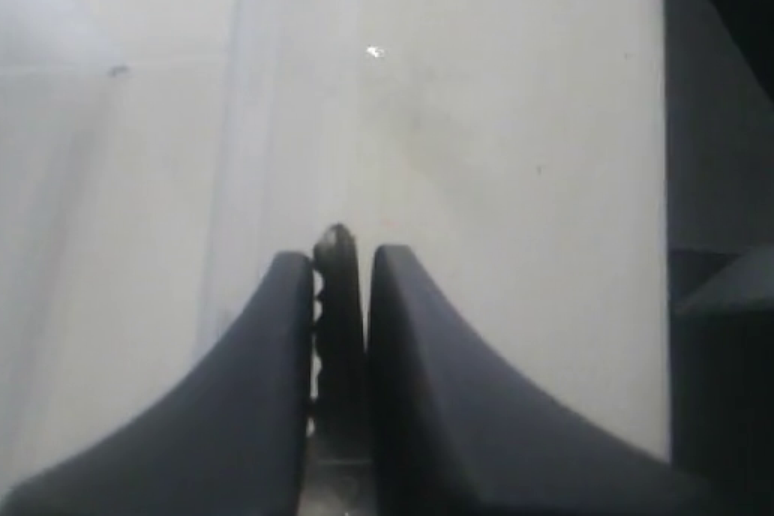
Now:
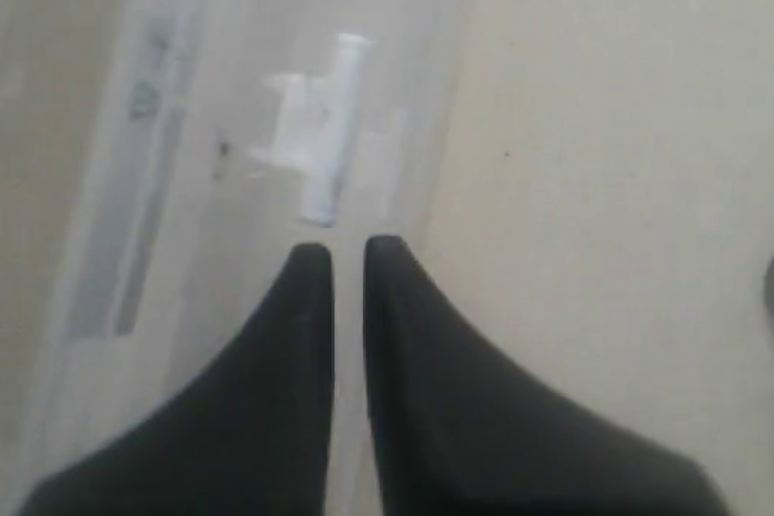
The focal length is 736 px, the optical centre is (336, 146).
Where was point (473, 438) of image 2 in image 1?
on the gripper
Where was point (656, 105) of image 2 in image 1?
hidden
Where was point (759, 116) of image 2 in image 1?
hidden
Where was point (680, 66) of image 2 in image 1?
hidden
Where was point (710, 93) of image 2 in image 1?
hidden
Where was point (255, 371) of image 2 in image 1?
on the gripper
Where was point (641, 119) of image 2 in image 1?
hidden
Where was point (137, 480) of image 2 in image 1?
on the gripper
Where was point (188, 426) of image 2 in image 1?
on the gripper
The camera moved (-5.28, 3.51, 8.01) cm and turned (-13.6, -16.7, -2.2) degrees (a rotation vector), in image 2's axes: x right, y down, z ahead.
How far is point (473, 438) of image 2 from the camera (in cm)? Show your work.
Match in image 1: it moves with the camera, so can't triangulate
Estimated depth ≈ 6.3 cm
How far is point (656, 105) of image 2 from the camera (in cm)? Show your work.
Match in image 1: hidden, so can't triangulate
Estimated depth ≈ 19.1 cm
